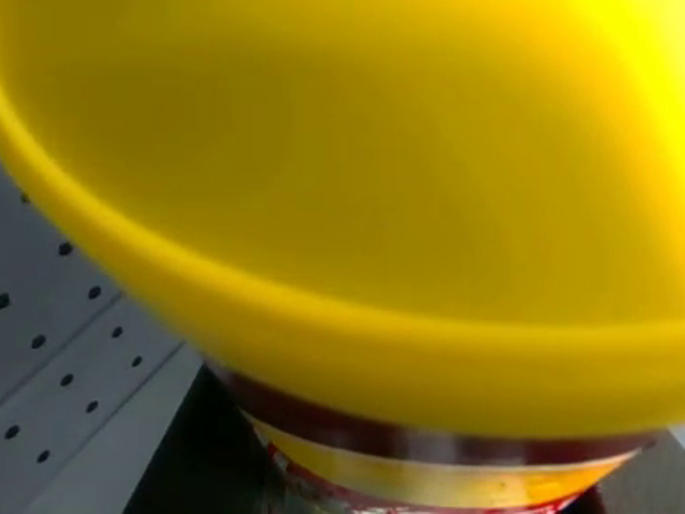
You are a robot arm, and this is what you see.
Point x=54, y=509 is at a depth of 229 mm.
The camera sees point x=15, y=392 at a depth of 210 mm.
Point x=110, y=313 sits 233 mm from the camera.
Point x=108, y=331 and point x=15, y=392 are 40 mm apart.
The range from the camera to point x=35, y=416 is 221 mm.
Measured point to point, point x=110, y=313 and point x=60, y=335 are 21 mm apart.
In this image, the depth of point x=15, y=430 is roughly 217 mm.
